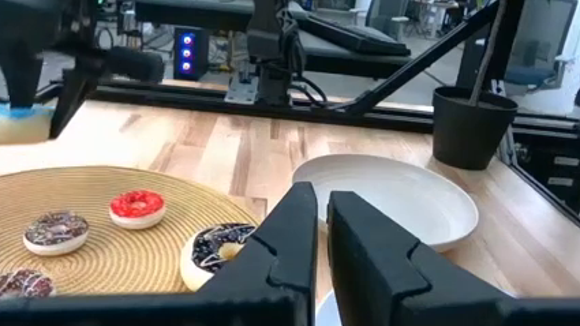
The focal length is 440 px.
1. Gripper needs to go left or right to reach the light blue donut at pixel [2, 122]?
The answer is left.
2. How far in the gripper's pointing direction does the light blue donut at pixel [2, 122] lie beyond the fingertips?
Around 27.0cm to go.
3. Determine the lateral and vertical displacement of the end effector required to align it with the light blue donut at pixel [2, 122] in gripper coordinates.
Go 26.4cm left and 7.4cm down.
